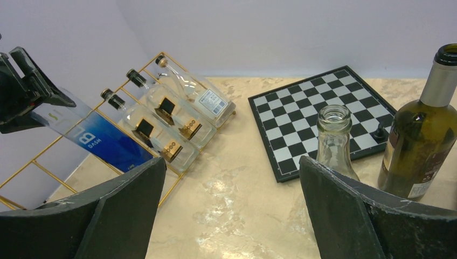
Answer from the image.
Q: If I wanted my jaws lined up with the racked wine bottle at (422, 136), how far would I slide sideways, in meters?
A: 0.25 meters to the right
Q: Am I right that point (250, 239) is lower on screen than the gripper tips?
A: yes
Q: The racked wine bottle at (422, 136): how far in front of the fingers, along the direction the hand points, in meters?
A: 0.12 meters
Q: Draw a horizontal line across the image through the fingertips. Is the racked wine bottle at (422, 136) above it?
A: yes
